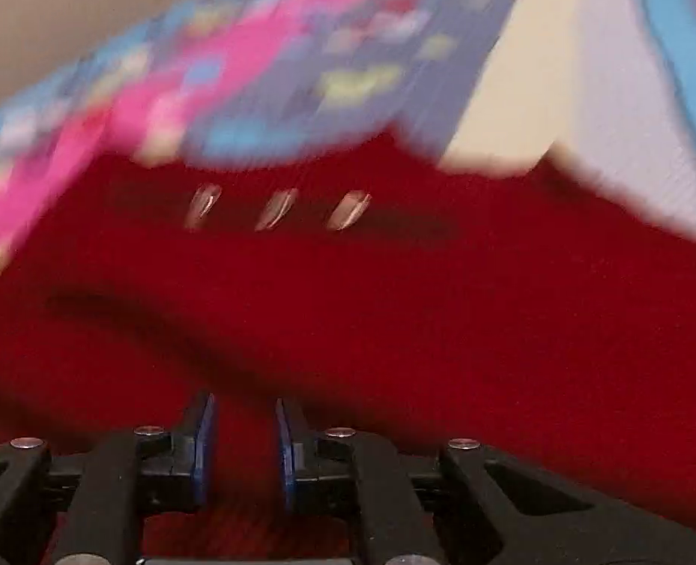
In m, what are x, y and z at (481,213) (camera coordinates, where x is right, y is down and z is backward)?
(0.071, -0.035, -0.289)

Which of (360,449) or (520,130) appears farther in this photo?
(520,130)

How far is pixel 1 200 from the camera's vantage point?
34.0 centimetres

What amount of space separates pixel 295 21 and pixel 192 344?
1.709ft

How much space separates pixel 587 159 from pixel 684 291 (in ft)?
0.500

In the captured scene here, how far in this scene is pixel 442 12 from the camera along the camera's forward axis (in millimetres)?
633

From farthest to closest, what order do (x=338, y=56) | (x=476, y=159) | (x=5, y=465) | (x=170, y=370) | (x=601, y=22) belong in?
1. (x=601, y=22)
2. (x=338, y=56)
3. (x=476, y=159)
4. (x=170, y=370)
5. (x=5, y=465)

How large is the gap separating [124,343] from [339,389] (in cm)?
9.3

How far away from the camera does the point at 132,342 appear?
0.219 metres

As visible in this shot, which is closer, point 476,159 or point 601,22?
point 476,159

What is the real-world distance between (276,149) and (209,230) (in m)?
0.127

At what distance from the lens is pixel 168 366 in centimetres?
21.1

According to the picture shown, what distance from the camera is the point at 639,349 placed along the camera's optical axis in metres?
0.218

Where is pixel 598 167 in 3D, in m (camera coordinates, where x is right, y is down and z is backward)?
(0.177, -0.077, -0.358)

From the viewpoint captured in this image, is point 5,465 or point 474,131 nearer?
point 5,465

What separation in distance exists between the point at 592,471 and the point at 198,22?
67.1 centimetres

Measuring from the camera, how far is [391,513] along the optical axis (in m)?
0.071

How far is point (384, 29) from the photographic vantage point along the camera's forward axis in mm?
580

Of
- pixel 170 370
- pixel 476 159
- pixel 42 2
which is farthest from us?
pixel 42 2

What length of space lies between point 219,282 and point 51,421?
98mm

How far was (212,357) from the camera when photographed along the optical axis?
8.37 inches

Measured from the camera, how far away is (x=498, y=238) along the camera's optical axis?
0.271 metres

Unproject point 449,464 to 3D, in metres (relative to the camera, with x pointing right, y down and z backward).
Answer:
(0.017, 0.029, -0.087)
